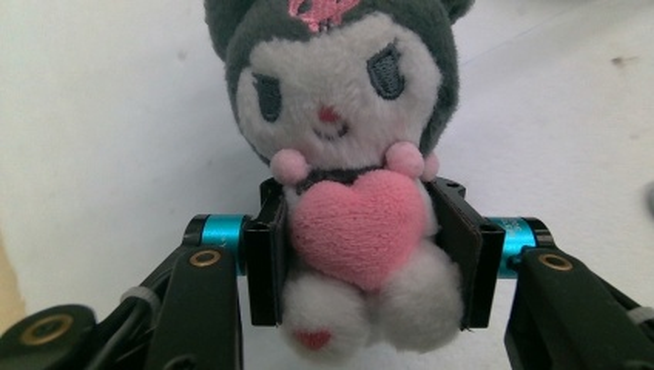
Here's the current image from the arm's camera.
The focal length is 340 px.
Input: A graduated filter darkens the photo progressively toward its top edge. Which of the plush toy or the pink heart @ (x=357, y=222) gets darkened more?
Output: the plush toy
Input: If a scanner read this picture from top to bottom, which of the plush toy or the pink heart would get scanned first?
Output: the plush toy
